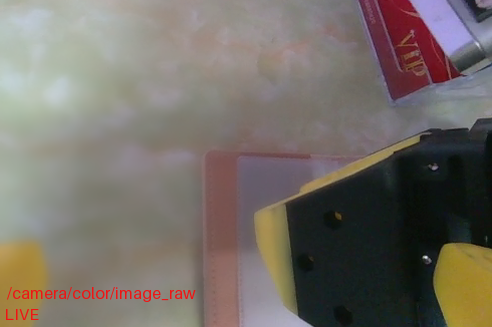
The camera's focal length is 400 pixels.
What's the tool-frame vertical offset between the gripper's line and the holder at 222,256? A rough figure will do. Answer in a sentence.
According to the wrist camera, the holder at 222,256 sits relative to the claw's center line at 3 inches down.

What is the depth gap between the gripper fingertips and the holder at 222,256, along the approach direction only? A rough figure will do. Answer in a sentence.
The gripper's remaining advance to be level with the holder at 222,256 is 2 inches.

